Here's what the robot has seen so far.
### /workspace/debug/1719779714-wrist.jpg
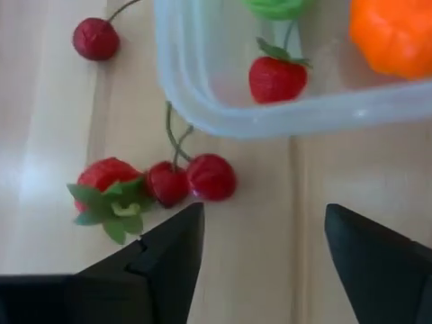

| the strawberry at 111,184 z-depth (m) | 0.13 |
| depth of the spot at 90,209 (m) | 0.13 |
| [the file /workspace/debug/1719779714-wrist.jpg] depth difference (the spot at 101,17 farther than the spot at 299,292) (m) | 0.06 |
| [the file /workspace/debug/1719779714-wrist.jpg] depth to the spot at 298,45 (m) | 0.15 |
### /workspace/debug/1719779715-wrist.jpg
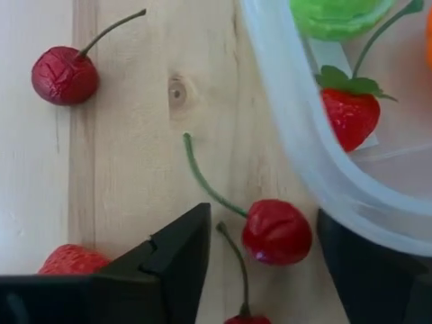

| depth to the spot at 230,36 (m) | 0.13 |
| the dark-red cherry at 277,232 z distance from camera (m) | 0.10 |
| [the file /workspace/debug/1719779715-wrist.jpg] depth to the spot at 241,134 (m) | 0.12 |
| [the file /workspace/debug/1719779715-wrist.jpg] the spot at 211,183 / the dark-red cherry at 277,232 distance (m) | 0.03 |
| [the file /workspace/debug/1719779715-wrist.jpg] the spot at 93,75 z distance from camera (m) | 0.13 |
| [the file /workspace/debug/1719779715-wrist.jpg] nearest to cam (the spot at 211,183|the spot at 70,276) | spot at 70,276 |
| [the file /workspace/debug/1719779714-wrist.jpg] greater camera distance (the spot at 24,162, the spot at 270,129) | spot at 24,162 |
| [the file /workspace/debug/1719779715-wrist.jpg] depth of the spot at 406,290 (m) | 0.06 |
